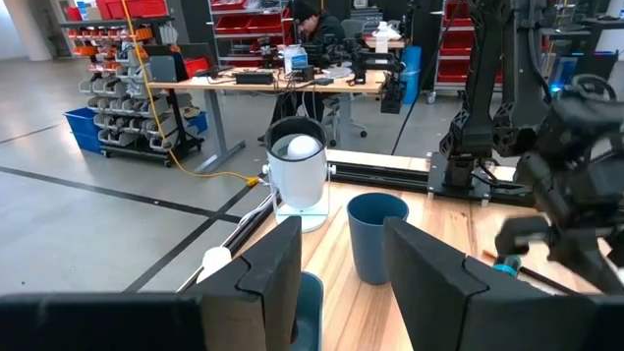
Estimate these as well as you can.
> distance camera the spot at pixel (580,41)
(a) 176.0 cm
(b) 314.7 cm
b
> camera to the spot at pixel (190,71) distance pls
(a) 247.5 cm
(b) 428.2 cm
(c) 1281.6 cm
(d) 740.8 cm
a
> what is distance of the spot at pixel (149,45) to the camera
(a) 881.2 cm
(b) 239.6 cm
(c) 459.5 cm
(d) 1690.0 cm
b
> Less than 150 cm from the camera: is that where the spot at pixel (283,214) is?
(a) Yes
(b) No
a
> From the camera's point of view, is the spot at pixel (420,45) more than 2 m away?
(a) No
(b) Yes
b
